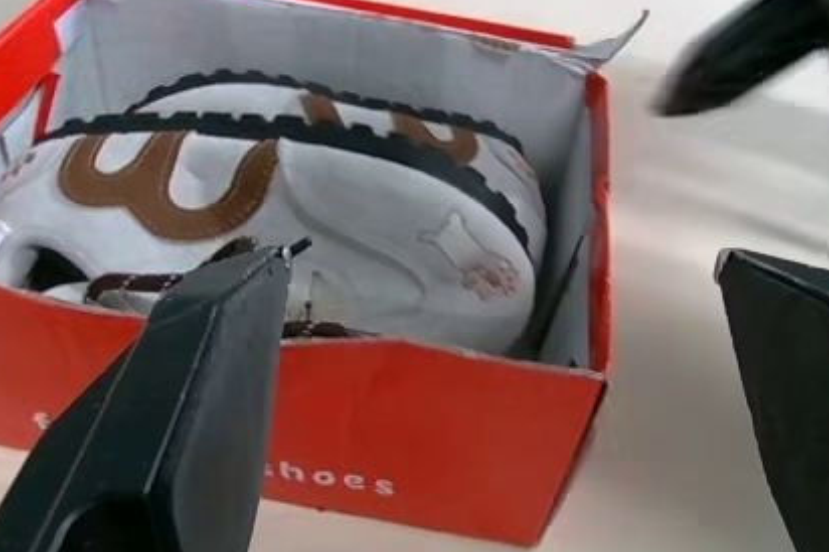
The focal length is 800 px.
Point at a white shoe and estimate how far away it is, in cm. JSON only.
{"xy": [425, 256], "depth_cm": 21.7}
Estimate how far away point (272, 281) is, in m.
0.098
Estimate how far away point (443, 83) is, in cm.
29.3
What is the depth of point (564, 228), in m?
0.262
